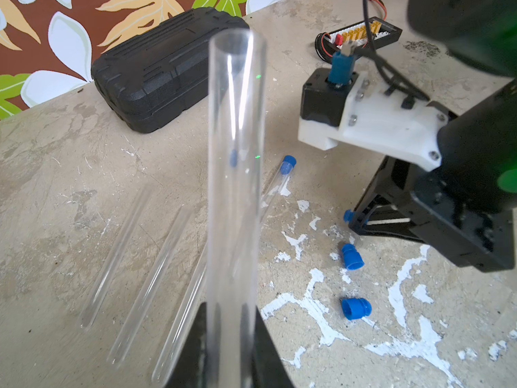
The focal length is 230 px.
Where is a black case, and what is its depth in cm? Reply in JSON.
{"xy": [149, 75], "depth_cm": 31.4}
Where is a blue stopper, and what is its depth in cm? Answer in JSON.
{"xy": [357, 308], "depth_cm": 19.7}
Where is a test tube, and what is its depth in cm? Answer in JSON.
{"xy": [119, 350], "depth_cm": 20.7}
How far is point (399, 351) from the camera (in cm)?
19.1
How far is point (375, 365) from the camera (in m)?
0.188
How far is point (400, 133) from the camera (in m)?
0.151
